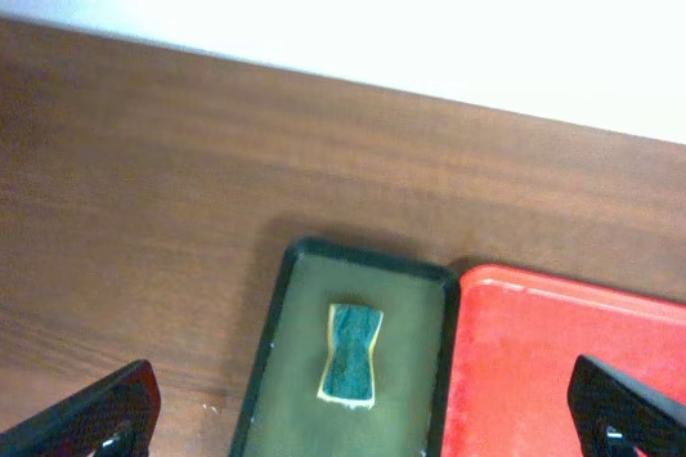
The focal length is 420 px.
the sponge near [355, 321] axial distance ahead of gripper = 26.8 cm.
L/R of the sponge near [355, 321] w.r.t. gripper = Left.
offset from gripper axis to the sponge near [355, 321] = 1.1 cm to the left; 19.3 cm down.
